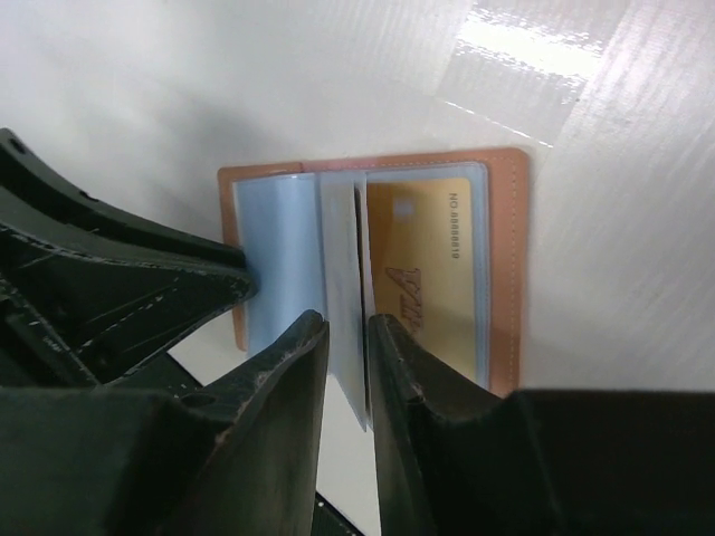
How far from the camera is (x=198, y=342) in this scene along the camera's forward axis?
0.278 m

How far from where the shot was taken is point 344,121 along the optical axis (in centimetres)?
18.9

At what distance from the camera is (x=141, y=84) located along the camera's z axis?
254 mm

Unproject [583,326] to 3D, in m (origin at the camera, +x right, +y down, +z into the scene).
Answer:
(0.081, 0.022, 0.155)

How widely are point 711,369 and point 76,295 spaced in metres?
0.226

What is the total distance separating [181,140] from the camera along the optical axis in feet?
0.806

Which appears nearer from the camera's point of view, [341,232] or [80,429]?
[80,429]

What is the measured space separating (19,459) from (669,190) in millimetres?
163

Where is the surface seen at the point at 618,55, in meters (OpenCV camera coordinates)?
(0.081, -0.064, 0.133)

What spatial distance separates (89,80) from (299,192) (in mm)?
190

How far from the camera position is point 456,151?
166mm

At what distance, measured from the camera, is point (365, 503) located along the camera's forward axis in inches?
9.05

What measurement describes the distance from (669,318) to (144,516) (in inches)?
6.33

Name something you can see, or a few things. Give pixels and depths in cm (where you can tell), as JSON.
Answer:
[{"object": "clear leaf", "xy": [339, 235]}, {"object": "gold card", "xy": [430, 279], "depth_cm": 17.6}]

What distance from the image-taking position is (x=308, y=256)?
0.664 ft

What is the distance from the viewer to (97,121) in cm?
28.5

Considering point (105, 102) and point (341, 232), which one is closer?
point (341, 232)

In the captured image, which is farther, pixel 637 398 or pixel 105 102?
pixel 105 102
